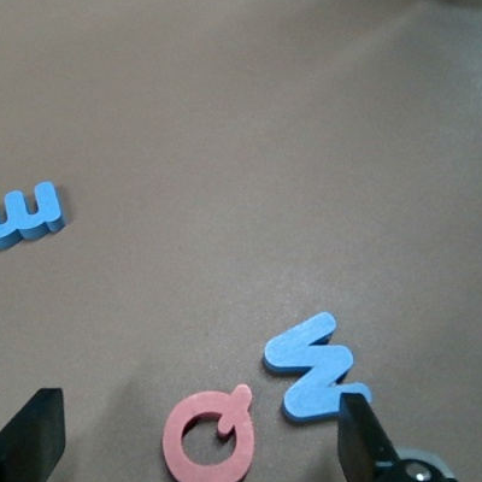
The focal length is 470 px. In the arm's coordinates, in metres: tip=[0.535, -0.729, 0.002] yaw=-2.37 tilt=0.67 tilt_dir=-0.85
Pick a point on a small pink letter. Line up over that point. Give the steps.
Small pink letter: pixel (225, 407)
Going straight down, the gripper lands at: (202, 415)
Error right in the image ~ 0.008 m
Error up in the image ~ 0.002 m
Image right, in the arm's axes = (cos(yaw), sin(yaw)) = (cos(-2.37), sin(-2.37)) = (-0.717, -0.697)
Image up, in the arm's axes = (-sin(yaw), cos(yaw)) = (0.697, -0.717)
Move = error right * image right + error up * image up = 0.008 * (-0.717, -0.697) + 0.002 * (0.697, -0.717) = (-0.004, -0.007) m
New position = tip + move = (0.535, -0.729) + (-0.004, -0.007) = (0.531, -0.736) m
Distance to move = sqrt((-0.004)**2 + (-0.007)**2) = 0.008 m
Lined up before moving (within 0.02 m)? 0.008 < 0.02, so yes
